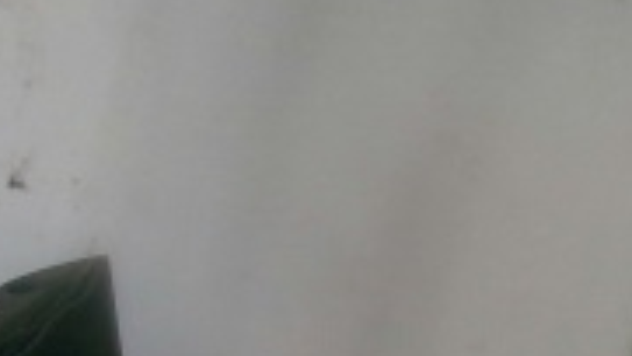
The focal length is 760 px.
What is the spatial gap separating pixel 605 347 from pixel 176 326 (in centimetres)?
17.2

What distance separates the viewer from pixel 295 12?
0.307 metres

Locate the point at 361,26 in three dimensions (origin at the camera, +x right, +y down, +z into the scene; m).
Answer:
(0.018, -0.058, 0.304)

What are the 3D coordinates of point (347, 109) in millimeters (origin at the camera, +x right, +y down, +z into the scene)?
(13, -26, 303)

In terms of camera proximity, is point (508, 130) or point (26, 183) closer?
point (508, 130)

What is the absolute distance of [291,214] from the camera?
304 millimetres

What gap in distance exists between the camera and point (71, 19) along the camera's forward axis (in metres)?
0.320

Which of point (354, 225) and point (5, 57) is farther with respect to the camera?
point (5, 57)

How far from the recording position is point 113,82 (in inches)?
12.46

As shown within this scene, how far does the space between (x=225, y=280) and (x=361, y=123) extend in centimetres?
8.3

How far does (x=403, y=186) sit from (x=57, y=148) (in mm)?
140

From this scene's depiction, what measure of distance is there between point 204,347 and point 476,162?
132mm

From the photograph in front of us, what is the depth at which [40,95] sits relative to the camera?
32.1cm

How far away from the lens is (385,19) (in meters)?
0.302

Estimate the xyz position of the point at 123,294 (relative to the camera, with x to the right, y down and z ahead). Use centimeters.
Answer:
(-7.7, 4.8, 31.3)

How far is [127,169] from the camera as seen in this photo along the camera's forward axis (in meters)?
0.314

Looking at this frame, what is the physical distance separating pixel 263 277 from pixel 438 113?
0.311 ft

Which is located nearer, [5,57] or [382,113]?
[382,113]

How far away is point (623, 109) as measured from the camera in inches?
11.34

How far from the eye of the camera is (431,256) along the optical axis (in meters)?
0.296
